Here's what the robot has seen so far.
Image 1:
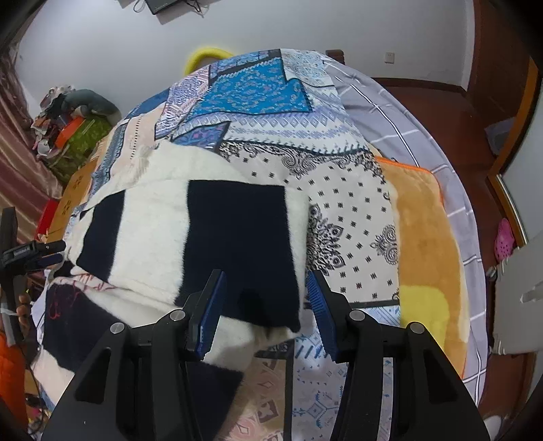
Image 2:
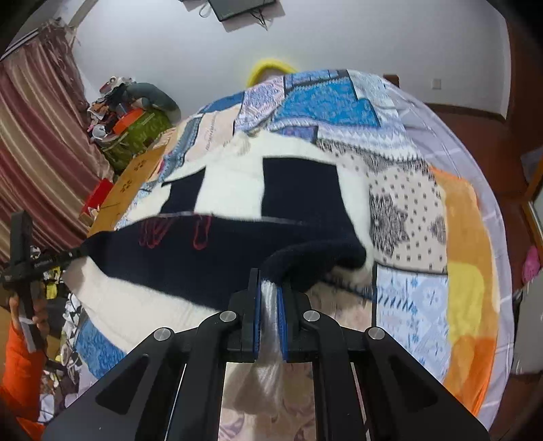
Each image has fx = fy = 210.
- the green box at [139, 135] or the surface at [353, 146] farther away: The green box at [139, 135].
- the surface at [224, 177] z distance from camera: 30 centimeters.
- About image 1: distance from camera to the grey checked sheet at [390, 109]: 32 centimeters.
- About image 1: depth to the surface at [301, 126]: 32 centimeters.
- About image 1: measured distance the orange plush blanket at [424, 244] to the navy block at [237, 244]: 22 centimeters.
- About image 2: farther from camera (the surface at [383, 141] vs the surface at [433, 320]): The surface at [383, 141].
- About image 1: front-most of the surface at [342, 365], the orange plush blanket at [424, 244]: The surface at [342, 365].
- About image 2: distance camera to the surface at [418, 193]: 27 centimeters.
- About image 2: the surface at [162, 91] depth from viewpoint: 135 centimeters.
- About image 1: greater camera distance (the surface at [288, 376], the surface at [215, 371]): The surface at [288, 376].
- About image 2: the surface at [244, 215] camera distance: 25 centimeters.
